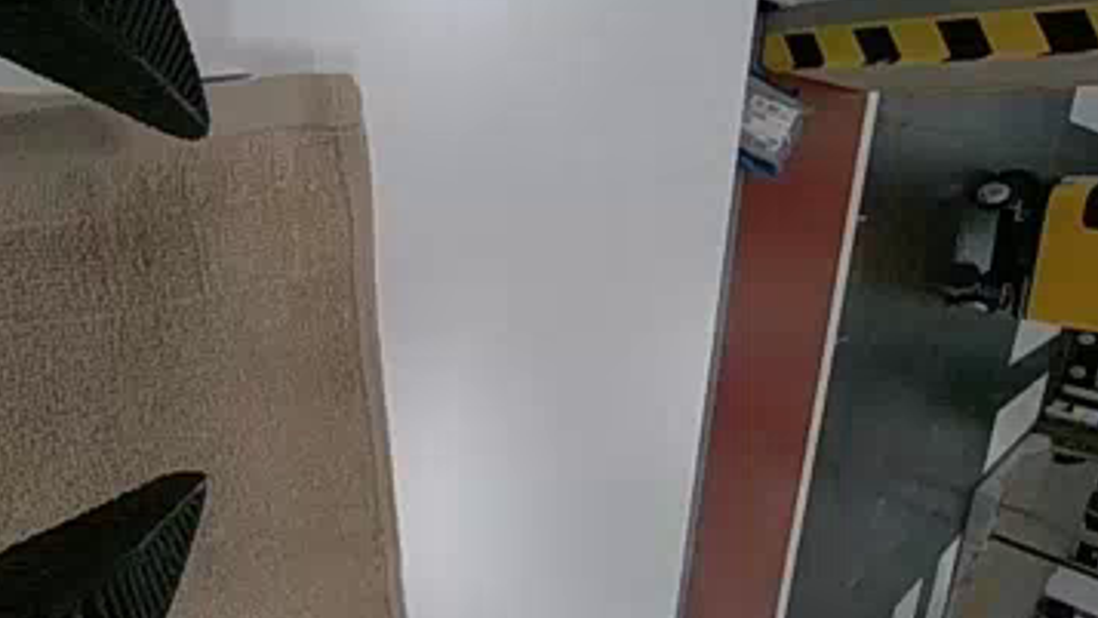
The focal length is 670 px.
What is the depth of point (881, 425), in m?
3.369
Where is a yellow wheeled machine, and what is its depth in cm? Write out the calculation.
Location: (1038, 244)
Edge pixels: (1033, 318), (1038, 183)
Size in the image = √((1038 − 1033)² + (318 − 183)²) = 135 px
Physical size ≈ 71.7 cm
Depth = focal length × physical size / size in the image = 670 × 71.7 / 135 = 355.8 cm
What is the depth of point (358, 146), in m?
0.248
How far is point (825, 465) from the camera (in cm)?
296.6
